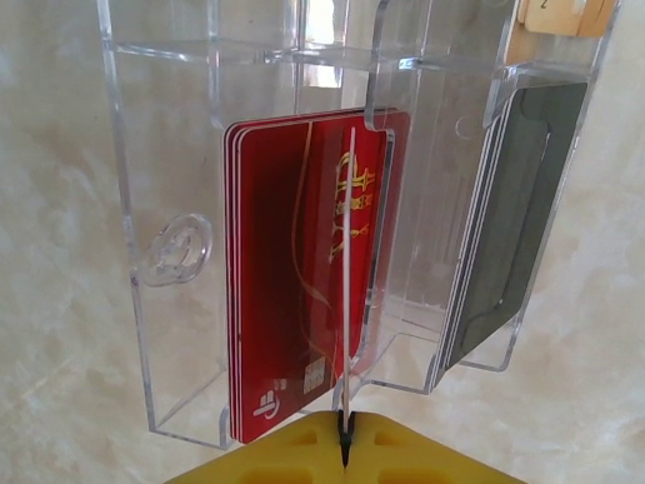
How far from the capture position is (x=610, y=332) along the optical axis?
0.182 meters

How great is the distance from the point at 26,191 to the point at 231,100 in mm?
130

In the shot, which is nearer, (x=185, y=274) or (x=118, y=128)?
(x=118, y=128)

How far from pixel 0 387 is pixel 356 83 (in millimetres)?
317

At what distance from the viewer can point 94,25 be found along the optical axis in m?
0.204

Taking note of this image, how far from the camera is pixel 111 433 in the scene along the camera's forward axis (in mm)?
315

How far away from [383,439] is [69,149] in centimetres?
21.4

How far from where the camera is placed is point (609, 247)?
0.170m

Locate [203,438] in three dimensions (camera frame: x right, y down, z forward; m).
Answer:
(-0.070, 0.115, 0.287)

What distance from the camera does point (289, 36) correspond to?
7.07 inches

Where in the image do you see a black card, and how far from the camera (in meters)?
(514,231), 0.146 meters

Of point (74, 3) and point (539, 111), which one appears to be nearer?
point (539, 111)

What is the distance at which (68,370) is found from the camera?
0.303 m

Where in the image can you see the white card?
(346,274)

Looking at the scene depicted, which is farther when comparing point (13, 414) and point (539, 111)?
point (13, 414)

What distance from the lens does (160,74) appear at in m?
0.203

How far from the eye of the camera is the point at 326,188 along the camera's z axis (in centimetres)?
11.4

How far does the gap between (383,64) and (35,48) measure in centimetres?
15.5

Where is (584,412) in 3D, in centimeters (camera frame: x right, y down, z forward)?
(11.0, 7.1, 19.8)
